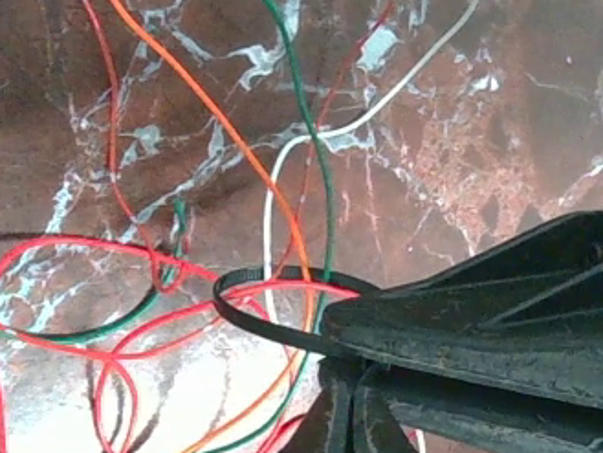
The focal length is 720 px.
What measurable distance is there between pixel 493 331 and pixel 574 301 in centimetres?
2.4

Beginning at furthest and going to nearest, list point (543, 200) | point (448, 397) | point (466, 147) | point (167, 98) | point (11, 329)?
point (543, 200), point (466, 147), point (167, 98), point (11, 329), point (448, 397)

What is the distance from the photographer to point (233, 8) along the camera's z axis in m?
0.23

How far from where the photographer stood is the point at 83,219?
0.21 meters

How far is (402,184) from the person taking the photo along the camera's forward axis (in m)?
0.29

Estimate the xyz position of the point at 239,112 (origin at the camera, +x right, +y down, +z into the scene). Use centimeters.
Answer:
(-2.0, -3.6, 23.8)

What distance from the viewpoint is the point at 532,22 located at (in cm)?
32.3

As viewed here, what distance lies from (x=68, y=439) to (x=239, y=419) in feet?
0.20

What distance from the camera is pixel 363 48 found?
0.27m

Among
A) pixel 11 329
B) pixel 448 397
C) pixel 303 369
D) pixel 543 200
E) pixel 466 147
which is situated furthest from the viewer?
pixel 543 200

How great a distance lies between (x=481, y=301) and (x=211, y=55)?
0.12 meters

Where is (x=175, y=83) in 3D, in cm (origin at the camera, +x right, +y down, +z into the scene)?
(-3.7, -4.2, 22.4)

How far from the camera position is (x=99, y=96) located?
8.28 inches

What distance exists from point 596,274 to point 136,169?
13.3cm

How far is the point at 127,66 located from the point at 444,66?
13.4 cm

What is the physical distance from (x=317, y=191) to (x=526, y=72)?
12.8cm

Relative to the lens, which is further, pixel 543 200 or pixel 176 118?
pixel 543 200

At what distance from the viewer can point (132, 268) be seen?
222 mm

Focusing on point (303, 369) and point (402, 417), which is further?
point (303, 369)

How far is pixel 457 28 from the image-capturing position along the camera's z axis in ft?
0.96

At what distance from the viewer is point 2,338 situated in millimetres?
200

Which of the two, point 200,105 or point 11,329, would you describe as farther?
point 200,105

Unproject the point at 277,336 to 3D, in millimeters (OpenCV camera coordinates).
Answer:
(-6, 27, 173)
